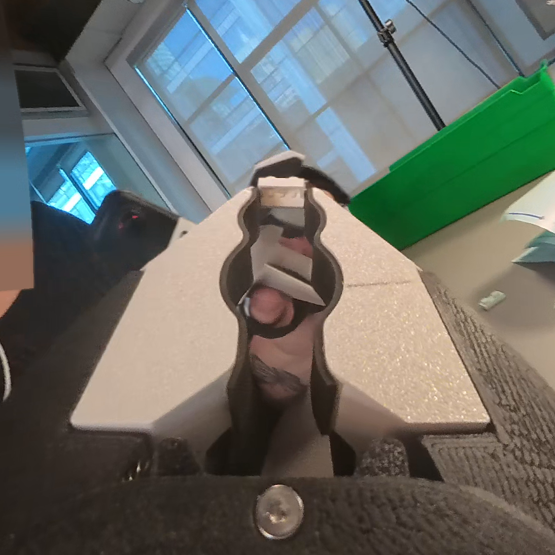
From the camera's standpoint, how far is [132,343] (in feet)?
0.262

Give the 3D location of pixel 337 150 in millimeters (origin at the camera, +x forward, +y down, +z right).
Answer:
(3032, -990, 464)

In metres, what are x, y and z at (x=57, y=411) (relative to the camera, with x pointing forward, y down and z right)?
(0.070, 0.021, -0.035)

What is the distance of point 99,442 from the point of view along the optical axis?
0.066m

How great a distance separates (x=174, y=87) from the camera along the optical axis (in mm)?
3367

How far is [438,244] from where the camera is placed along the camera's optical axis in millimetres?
488

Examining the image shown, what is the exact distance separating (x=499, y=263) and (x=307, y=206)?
0.266 m

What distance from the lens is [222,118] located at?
10.841 ft

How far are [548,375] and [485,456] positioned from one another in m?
0.162

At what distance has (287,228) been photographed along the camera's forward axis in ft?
0.563

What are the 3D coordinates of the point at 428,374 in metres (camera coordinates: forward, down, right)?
(0.074, 0.016, 0.026)

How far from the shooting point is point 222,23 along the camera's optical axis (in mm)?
2999

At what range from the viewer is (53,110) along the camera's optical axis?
2881 mm

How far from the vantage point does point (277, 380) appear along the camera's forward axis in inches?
13.71
